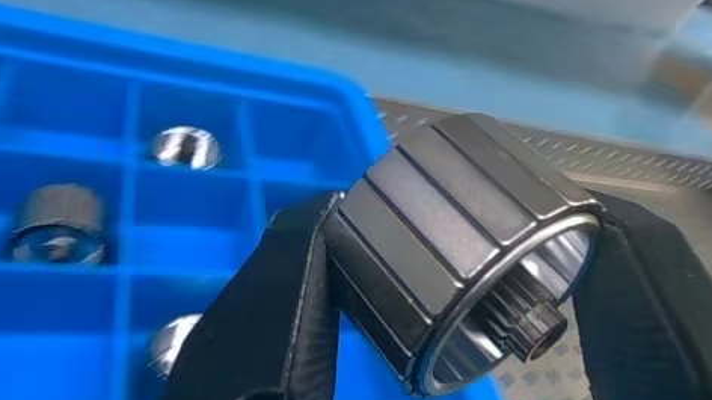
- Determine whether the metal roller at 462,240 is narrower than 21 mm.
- no
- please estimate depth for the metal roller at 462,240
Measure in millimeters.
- 80 mm
